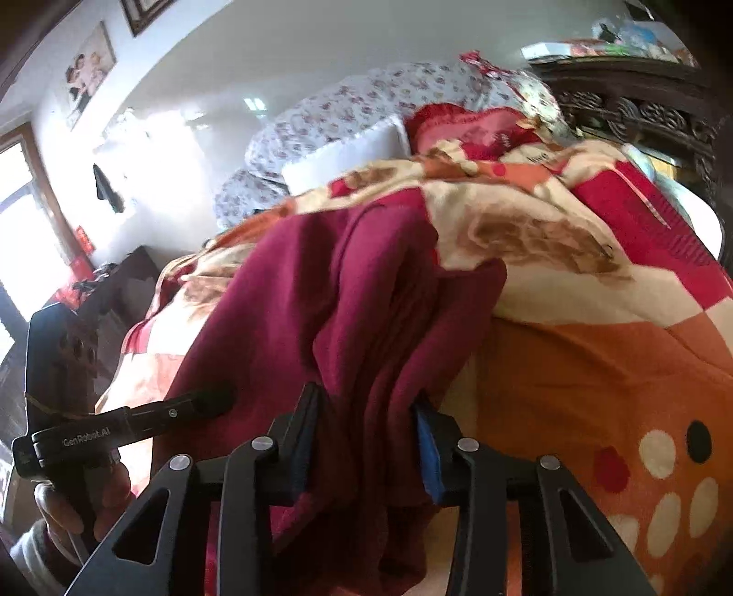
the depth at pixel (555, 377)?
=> 0.146 meters or so.
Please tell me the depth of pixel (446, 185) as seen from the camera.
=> It's about 0.366 meters away.
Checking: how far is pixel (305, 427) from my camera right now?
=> 0.087 meters from the camera.
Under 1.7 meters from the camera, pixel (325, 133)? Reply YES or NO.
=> YES
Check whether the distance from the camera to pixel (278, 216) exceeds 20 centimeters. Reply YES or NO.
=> YES
